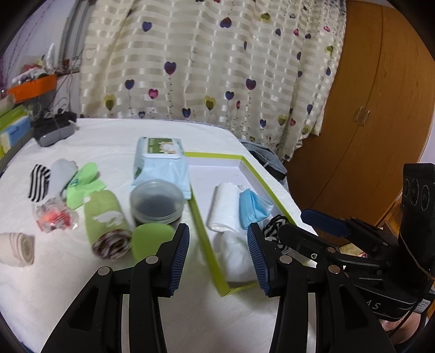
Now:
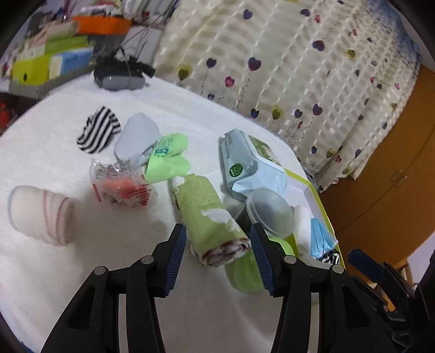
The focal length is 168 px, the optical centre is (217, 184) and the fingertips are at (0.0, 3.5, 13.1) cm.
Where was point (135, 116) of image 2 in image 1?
[54, 163]
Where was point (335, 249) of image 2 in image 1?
[280, 215]
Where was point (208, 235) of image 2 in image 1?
[95, 235]
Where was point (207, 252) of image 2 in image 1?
[93, 248]
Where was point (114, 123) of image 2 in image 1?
[46, 174]
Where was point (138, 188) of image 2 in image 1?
[59, 214]
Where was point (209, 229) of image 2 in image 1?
[96, 229]
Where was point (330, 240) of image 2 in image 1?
[263, 208]
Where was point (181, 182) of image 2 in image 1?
[87, 200]
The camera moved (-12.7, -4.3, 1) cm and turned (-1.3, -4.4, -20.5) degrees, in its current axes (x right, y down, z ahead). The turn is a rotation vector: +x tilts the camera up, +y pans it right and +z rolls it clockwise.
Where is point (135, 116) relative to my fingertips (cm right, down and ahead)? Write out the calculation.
Same point in image 1: (54, 163)
Lens distortion: too large to triangulate
Depth ≈ 19.2 cm
Right of the camera ≈ -10.9 cm
Down from the camera ≈ -9.1 cm
From the fingertips = (right, down, depth) - fingertips = (-10.9, -9.1, 19.2) - (0.0, 3.5, 13.1) = (-10.9, -12.6, 6.1) cm
Between the fingers? no
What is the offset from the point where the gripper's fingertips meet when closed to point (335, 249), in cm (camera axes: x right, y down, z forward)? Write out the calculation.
Same point in image 1: (280, 215)
Lens distortion: too large to triangulate
Depth ≈ 24.3 cm
Right of the camera ≈ 22.6 cm
Down from the camera ≈ 12.5 cm
From the fingertips = (right, down, depth) - fingertips = (22.6, 12.5, 24.3) - (0.0, 3.5, 13.1) = (22.6, 9.0, 11.2) cm
Between the fingers? no
